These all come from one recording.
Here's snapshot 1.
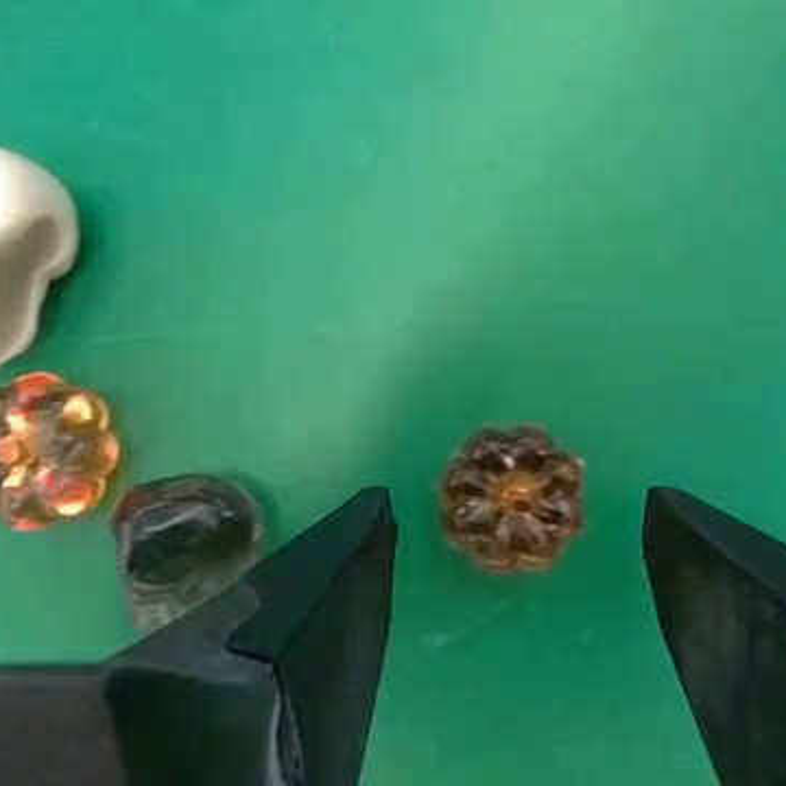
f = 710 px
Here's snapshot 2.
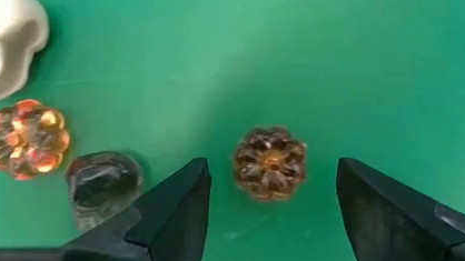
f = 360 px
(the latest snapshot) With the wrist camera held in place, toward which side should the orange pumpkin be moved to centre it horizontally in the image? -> right
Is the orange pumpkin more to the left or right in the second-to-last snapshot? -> left
